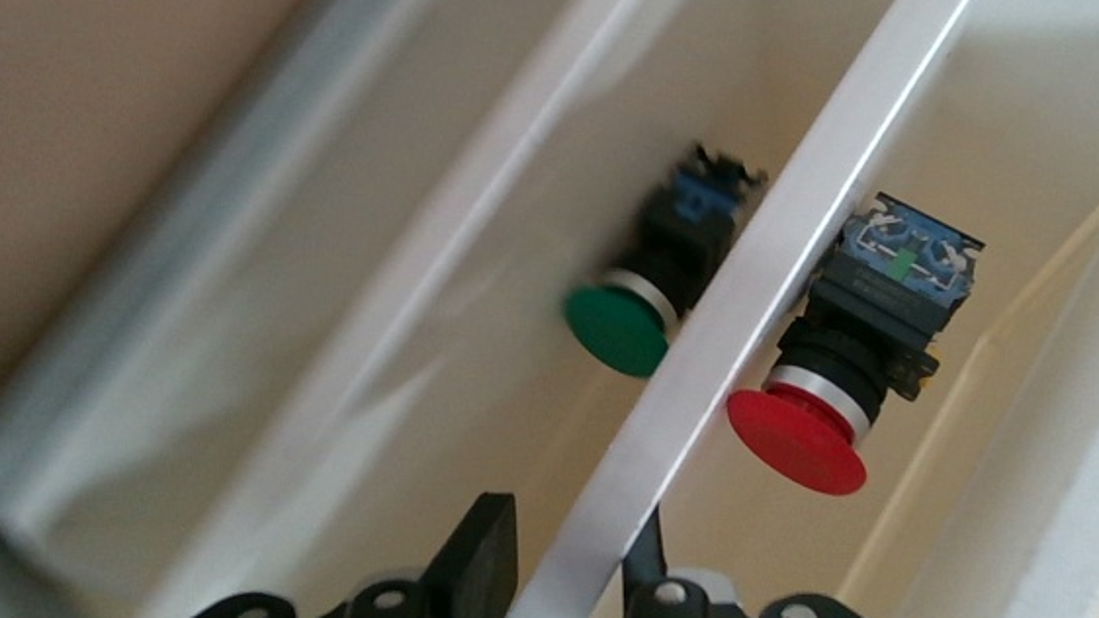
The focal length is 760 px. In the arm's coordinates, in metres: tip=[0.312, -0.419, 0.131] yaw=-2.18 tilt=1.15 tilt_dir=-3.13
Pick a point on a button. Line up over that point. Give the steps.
Button: at (802, 435)
Going straight down, the gripper lands at: (406, 410)
Offset right in the picture ~ 0.045 m
Offset up in the picture ~ 0.013 m (measured in the arm's xy plane; from this camera angle, the point appears below the landing spot)
Picture right, in the arm's axes = (cos(yaw), sin(yaw)) = (cos(-2.18), sin(-2.18)) = (-0.572, -0.820)
Picture up, in the arm's axes = (-sin(yaw), cos(yaw)) = (0.820, -0.572)
Move = offset right * picture right + offset up * picture up = 0.045 * (-0.572, -0.820) + 0.013 * (0.820, -0.572) = (-0.015, -0.044) m
New position = tip + move = (0.312, -0.419) + (-0.015, -0.044) = (0.297, -0.463) m
Distance to move = sqrt((-0.015)**2 + (-0.044)**2) = 0.046 m
Lined up to begin with (within 0.02 m)? 0.046 >= 0.02, so no
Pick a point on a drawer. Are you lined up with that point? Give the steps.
Drawer: at (859, 124)
Going straight down, the gripper lands at: (406, 410)
Offset right in the picture ~ 0.088 m
Offset up in the picture ~ 0.060 m
Picture right, in the arm's axes = (cos(yaw), sin(yaw)) = (cos(-2.18), sin(-2.18)) = (-0.572, -0.820)
Picture up, in the arm's axes = (-sin(yaw), cos(yaw)) = (0.820, -0.572)
Move = offset right * picture right + offset up * picture up = 0.088 * (-0.572, -0.820) + 0.060 * (0.820, -0.572) = (-0.001, -0.106) m
New position = tip + move = (0.312, -0.419) + (-0.001, -0.106) = (0.311, -0.525) m
Distance to move = sqrt((-0.001)**2 + (-0.106)**2) = 0.106 m
Lined up (within 0.02 m)? 0.106 >= 0.02, so no
